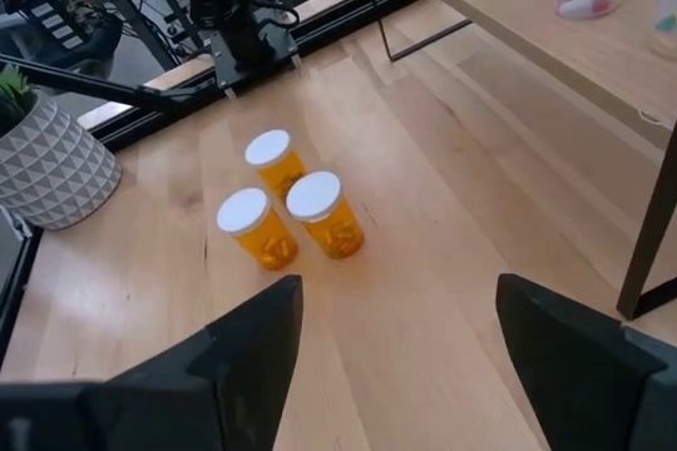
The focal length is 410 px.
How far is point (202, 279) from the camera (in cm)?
39.8
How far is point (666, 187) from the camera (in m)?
0.166
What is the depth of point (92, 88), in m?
0.537
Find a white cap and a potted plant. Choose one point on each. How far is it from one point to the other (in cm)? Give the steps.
White cap: at (245, 207), depth: about 33.7 cm
Potted plant: at (44, 169), depth: about 46.5 cm
Offset in the image plane: about 27.8 cm
Depth offset = 46.5 - 33.7 = 12.8 cm
Distance = sqrt(offset in the image plane^2 + depth offset^2) = sqrt(27.8^2 + 12.8^2) = 30.6 cm
